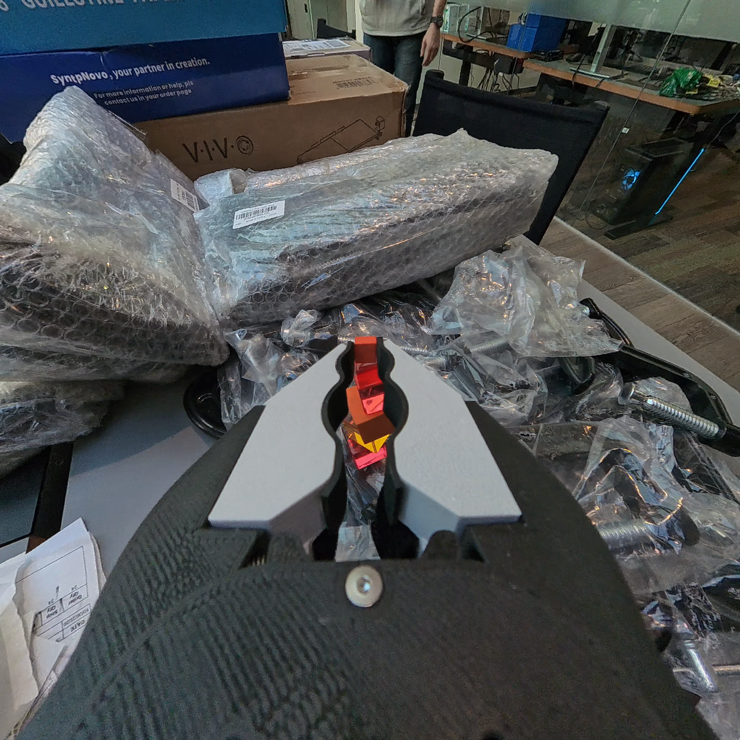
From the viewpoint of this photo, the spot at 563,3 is 1.836 metres away.
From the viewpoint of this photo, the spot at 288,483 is 0.071 metres away.
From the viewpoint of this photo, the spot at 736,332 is 1.547 metres away.
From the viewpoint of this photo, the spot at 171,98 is 0.397 metres away.
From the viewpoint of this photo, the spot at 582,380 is 0.236 metres away.
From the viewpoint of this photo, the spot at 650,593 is 0.164 metres away.
